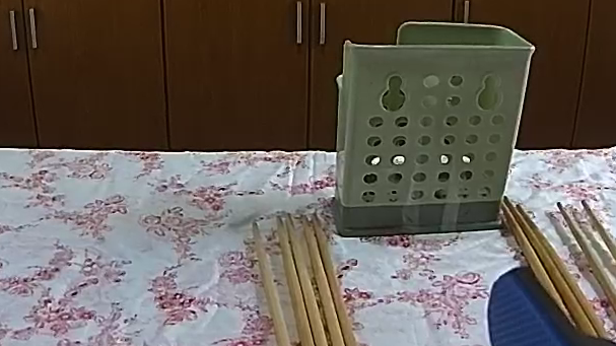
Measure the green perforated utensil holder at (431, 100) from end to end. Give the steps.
True span ≈ 15.0 cm
Opposite edges: (431, 232), (437, 24)
Span in the image = √((437 − 431)² + (232 − 24)²) = 208 px
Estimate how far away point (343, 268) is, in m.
0.39
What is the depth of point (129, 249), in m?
0.41
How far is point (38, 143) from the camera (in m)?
1.68
